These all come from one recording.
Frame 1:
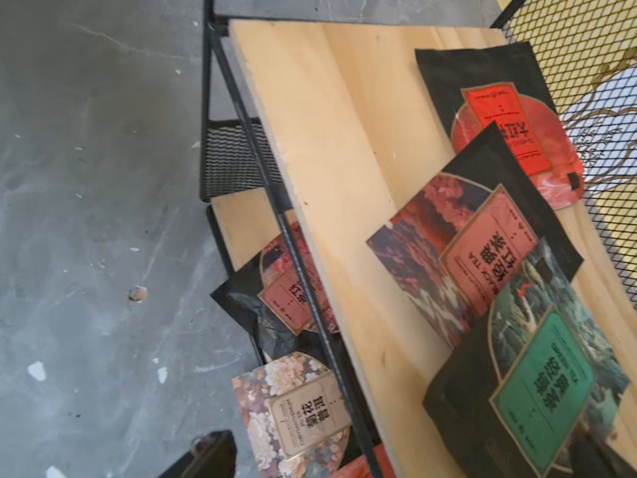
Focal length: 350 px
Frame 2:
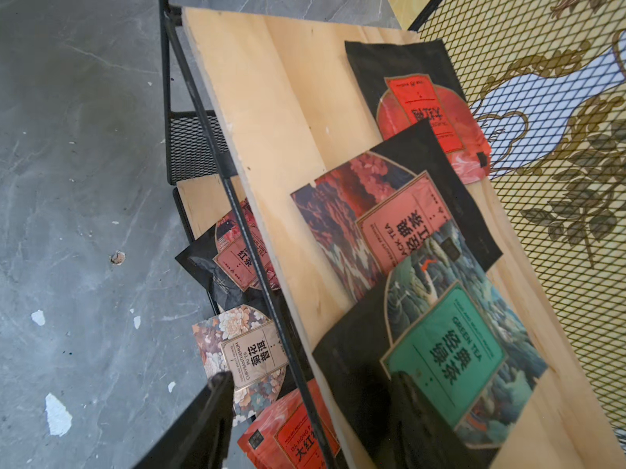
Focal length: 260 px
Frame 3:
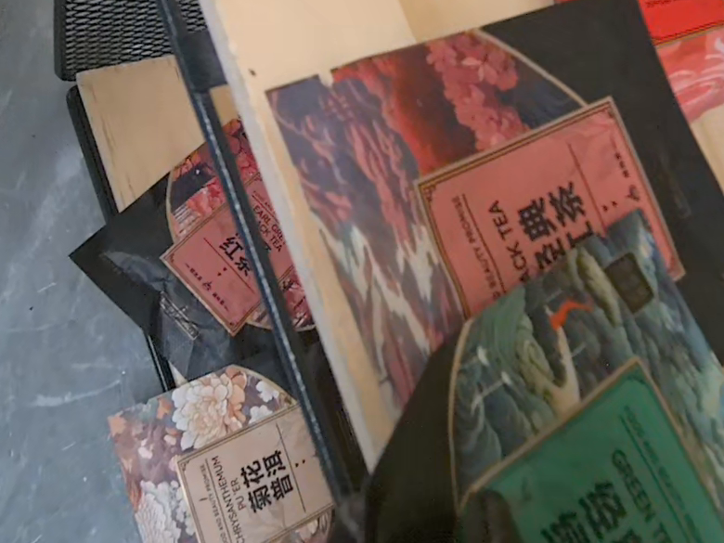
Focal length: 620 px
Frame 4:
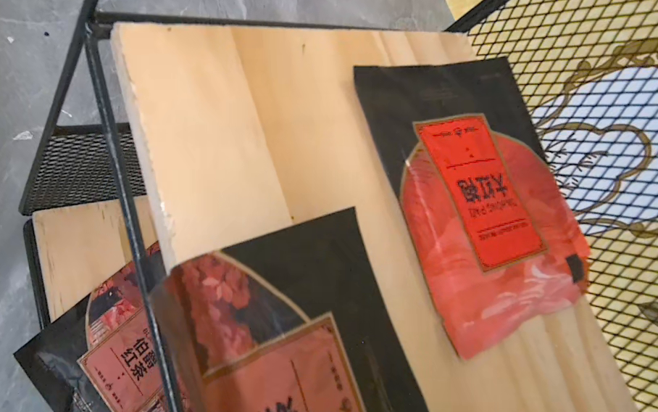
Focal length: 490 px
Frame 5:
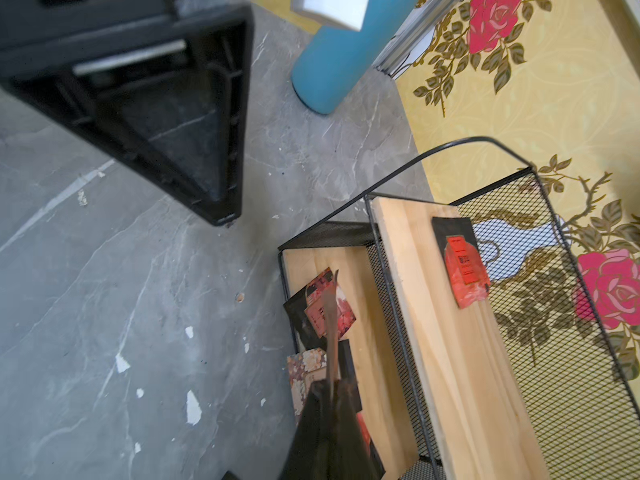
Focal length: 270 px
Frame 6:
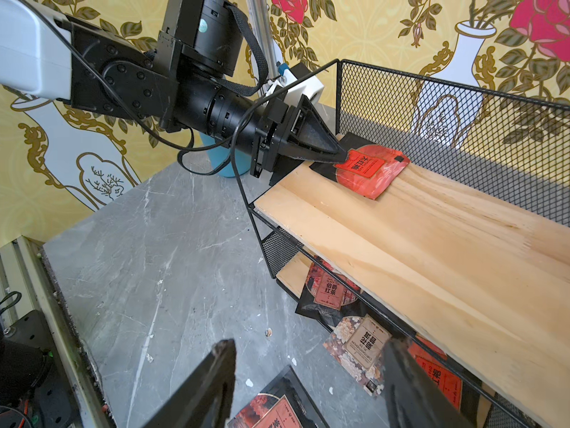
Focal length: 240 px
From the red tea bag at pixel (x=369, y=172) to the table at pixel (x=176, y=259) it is 36.0 cm.
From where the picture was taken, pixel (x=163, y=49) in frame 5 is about 7.3 cm away.
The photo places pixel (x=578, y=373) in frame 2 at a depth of 15.2 cm.
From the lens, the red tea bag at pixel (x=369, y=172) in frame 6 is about 25.5 cm away.
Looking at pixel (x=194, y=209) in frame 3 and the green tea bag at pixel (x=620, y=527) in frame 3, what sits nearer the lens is the green tea bag at pixel (x=620, y=527) in frame 3.
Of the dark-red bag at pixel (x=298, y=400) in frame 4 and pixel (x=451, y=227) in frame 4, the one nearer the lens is the dark-red bag at pixel (x=298, y=400) in frame 4.
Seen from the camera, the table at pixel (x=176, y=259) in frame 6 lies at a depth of 44.3 cm.
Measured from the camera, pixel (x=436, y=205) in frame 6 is 22.2 cm away.
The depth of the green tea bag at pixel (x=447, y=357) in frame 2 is 10.5 cm.
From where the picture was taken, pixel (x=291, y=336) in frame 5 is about 32.7 cm away.
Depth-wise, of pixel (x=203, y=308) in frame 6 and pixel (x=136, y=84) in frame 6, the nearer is pixel (x=136, y=84) in frame 6.
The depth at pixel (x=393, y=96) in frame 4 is 17.4 cm.
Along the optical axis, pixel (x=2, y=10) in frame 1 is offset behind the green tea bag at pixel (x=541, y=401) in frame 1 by 17.9 cm.
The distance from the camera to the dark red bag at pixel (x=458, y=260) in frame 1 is 12.9 cm.
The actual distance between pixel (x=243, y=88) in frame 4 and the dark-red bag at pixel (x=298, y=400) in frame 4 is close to 7.9 cm.
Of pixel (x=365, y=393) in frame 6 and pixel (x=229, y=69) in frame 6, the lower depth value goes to pixel (x=229, y=69) in frame 6.
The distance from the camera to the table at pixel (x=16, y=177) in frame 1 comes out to 26.7 cm.
